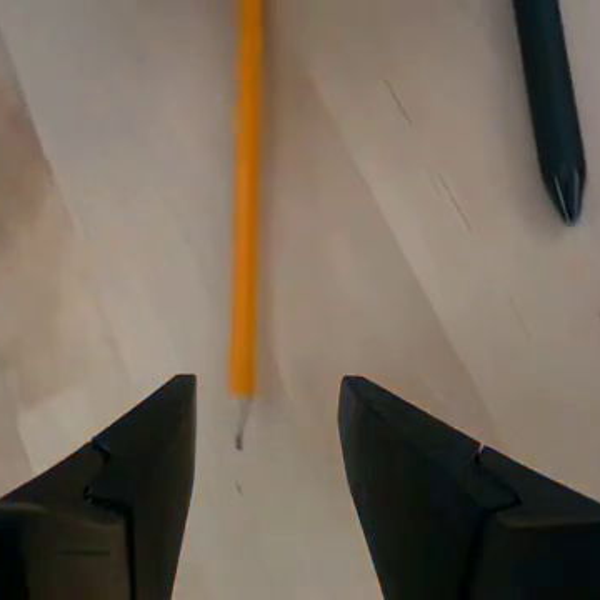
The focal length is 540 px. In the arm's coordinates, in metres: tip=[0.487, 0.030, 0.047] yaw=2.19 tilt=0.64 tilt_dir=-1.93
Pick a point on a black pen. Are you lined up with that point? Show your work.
Black pen: pixel (544, 55)
Spot straight below the gripper: (323, 398)
Gap right in the image ≈ 0.062 m
Gap up in the image ≈ 0.086 m
Image right, in the arm's axes = (cos(yaw), sin(yaw)) = (cos(2.19), sin(2.19)) = (-0.580, 0.814)
Image up, in the arm's axes = (-sin(yaw), cos(yaw)) = (-0.814, -0.580)
Move = gap right × image right + gap up × image up = 0.062 × (-0.580, 0.814) + 0.086 × (-0.814, -0.580) = (-0.106, 0.001) m
Goal = tip + move = (0.487, 0.030) + (-0.106, 0.001) = (0.381, 0.031) m
Distance to move = √((-0.106)² + 0.001²) = 0.106 m
Lined up (within 0.02 m)? 0.106 ≥ 0.02, so no
